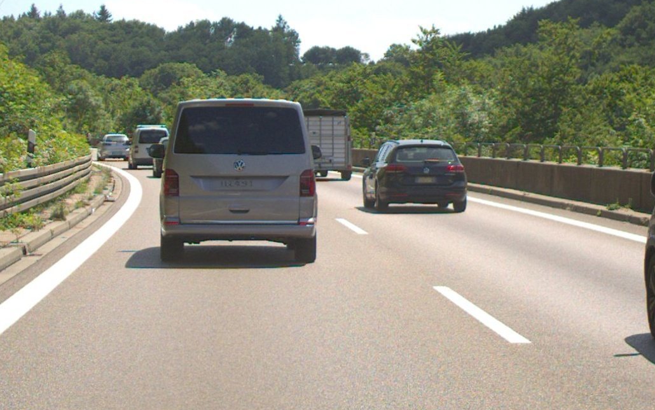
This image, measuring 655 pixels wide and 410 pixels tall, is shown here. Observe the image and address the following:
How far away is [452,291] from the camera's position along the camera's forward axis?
21550mm

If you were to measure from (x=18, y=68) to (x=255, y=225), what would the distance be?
46.8 m

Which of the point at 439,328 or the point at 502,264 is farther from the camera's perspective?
the point at 502,264

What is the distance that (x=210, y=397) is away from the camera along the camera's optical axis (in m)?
12.7

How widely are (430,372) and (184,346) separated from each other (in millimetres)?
2232

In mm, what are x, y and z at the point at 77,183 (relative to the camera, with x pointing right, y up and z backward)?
(-5084, 435, -44130)

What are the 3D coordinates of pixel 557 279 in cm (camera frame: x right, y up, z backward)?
(247, -79, -2353)

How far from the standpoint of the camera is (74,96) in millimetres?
75300

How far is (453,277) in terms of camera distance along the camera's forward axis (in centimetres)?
2374

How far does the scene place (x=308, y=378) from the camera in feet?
45.0

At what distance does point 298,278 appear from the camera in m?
23.0

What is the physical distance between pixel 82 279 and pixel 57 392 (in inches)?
380

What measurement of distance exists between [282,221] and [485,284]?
3228 millimetres

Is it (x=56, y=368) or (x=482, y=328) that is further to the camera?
(x=482, y=328)

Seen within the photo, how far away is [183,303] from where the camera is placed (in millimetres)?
19612

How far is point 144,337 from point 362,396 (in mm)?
3756

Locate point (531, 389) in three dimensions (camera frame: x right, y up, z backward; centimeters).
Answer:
(125, -111, -1333)

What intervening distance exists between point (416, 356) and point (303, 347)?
0.90m

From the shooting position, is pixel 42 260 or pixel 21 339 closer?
pixel 21 339

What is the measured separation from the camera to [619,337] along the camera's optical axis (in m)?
16.8

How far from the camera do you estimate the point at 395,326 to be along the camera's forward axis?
17.5m

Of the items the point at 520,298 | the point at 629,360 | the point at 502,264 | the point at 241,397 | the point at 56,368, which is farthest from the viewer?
the point at 502,264

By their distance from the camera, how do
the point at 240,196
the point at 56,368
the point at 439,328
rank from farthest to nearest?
the point at 240,196
the point at 439,328
the point at 56,368
